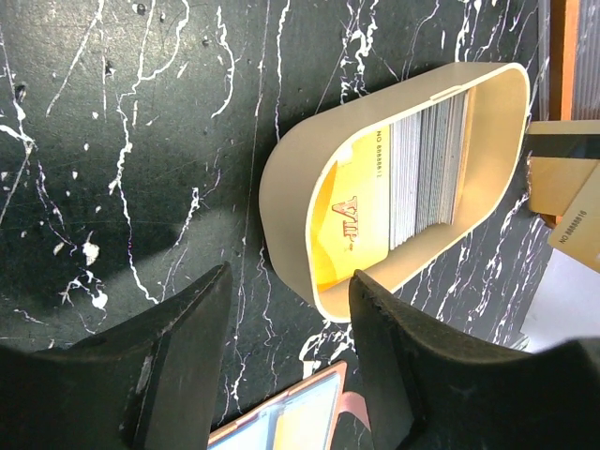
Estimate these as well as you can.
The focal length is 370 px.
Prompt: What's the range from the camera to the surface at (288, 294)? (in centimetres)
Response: About 22.1 cm

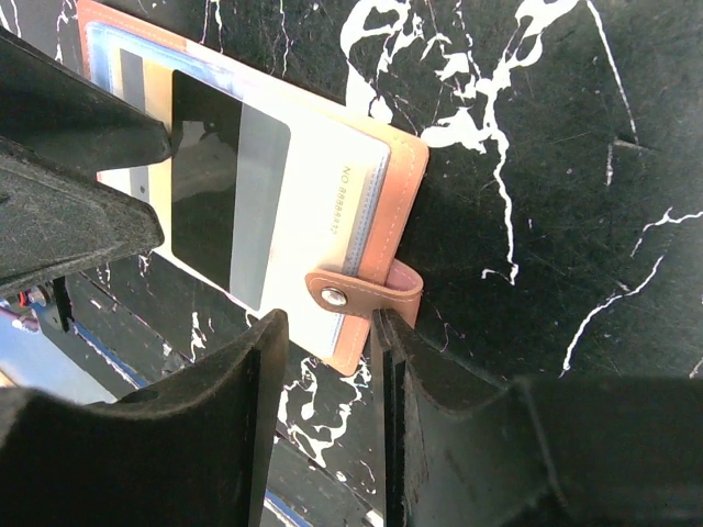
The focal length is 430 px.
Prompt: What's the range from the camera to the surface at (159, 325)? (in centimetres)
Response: About 26.6 cm

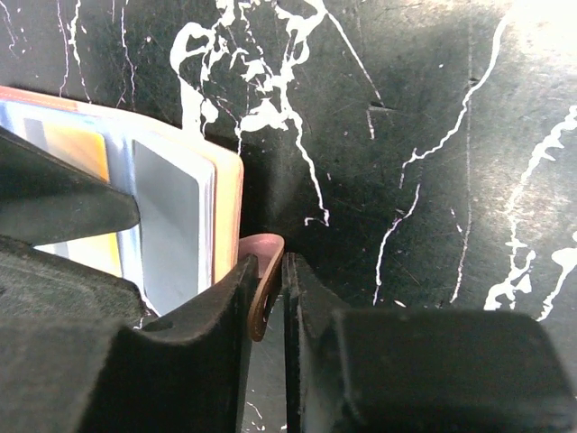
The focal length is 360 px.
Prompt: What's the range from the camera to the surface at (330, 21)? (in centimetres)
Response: About 11.1 cm

